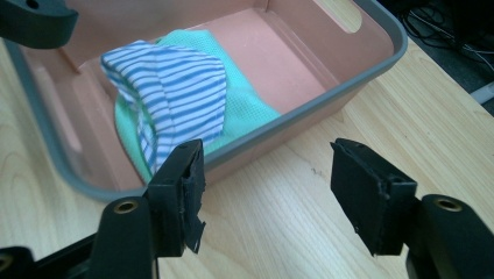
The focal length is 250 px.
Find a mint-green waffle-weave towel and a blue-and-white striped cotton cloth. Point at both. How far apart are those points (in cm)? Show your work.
Mint-green waffle-weave towel: at (249, 113), depth ≈ 22.5 cm
Blue-and-white striped cotton cloth: at (167, 78), depth ≈ 22.6 cm
Gap in the image plane ≈ 8.0 cm
Depth gap = 22.6 - 22.5 = 0.1 cm
Total distance = √(gap in the image plane² + depth gap²) = √(8.0² + 0.1²) = 8.0 cm
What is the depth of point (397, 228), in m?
0.070
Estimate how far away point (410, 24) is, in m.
1.487
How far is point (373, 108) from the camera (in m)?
0.288
